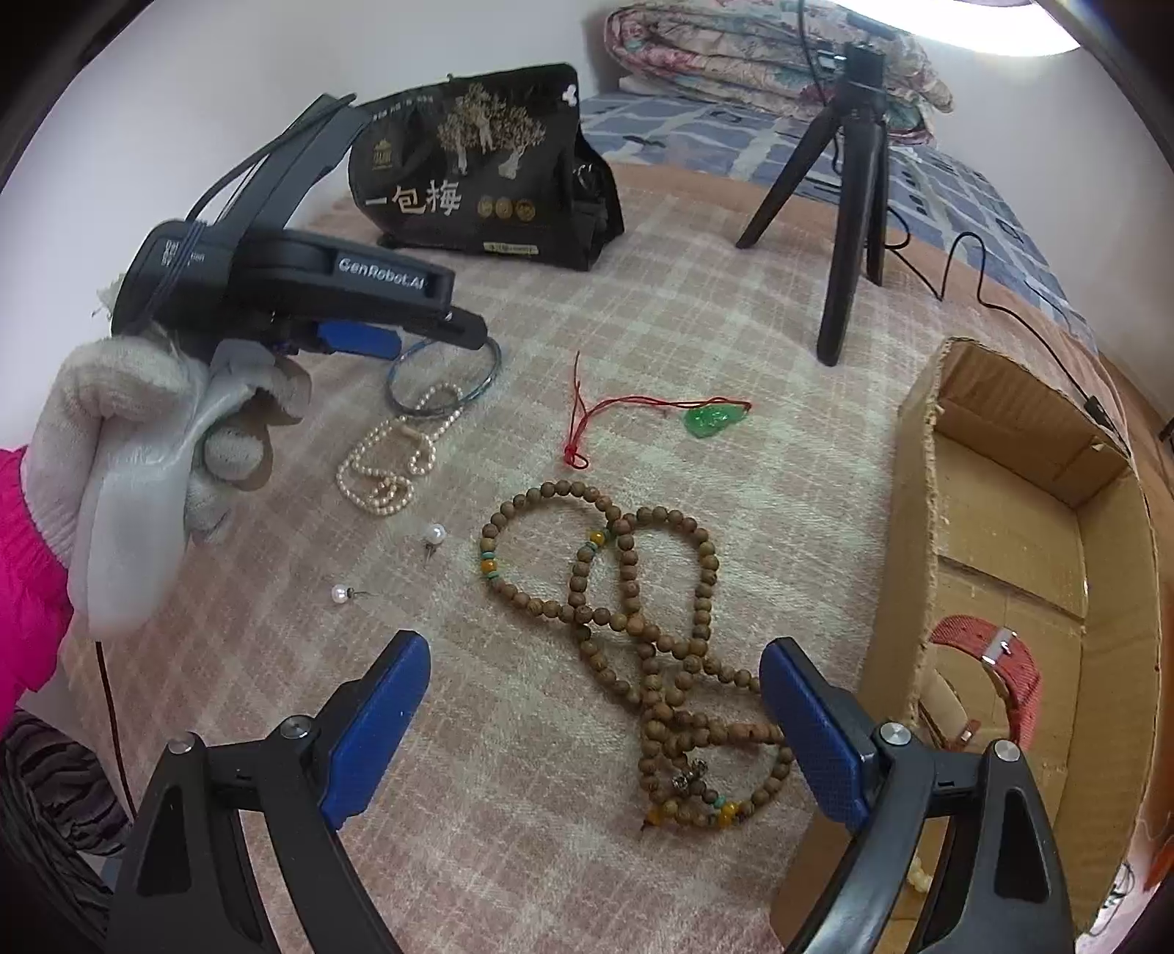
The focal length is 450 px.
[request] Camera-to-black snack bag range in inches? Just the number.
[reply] 9.3
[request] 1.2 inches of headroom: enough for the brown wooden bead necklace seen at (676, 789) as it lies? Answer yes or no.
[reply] yes
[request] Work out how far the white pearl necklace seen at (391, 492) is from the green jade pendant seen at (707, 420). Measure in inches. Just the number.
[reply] 6.2
